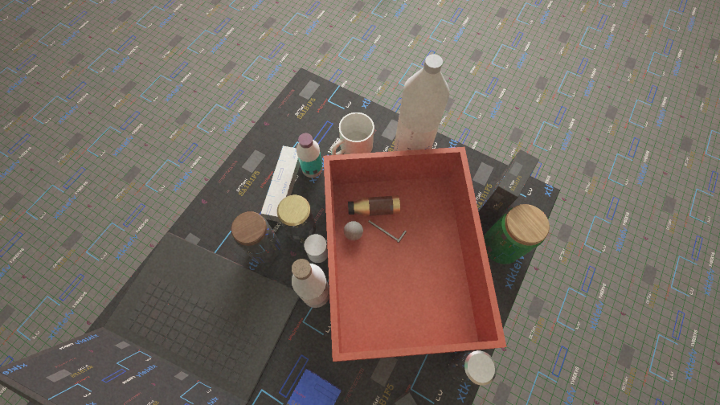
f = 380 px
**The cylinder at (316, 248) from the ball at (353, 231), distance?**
8.9 cm.

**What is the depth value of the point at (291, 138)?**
96.1 cm.

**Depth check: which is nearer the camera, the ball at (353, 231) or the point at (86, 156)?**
The ball at (353, 231).

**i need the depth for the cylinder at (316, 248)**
78.7 cm.

